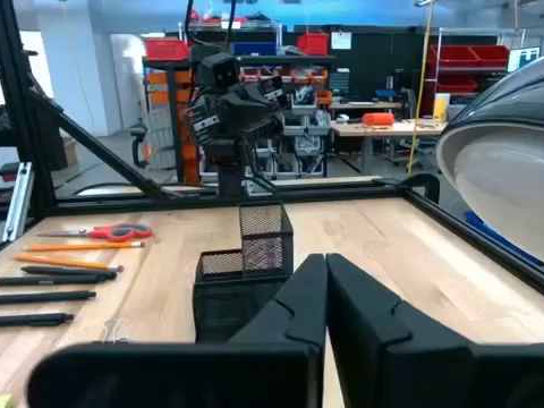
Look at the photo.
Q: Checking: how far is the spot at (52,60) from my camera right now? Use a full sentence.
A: From the lens, the spot at (52,60) is about 4.37 meters away.
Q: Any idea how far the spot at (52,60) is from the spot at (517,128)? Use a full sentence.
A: distance from the spot at (52,60) to the spot at (517,128) is roughly 5.26 meters
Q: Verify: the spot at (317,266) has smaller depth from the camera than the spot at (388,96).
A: Yes.
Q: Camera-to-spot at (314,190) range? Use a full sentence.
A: Measured from the camera, the spot at (314,190) is 0.78 meters away.
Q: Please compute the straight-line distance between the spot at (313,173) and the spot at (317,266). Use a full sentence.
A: The real-world distance between the spot at (313,173) and the spot at (317,266) is approximately 2.21 meters.
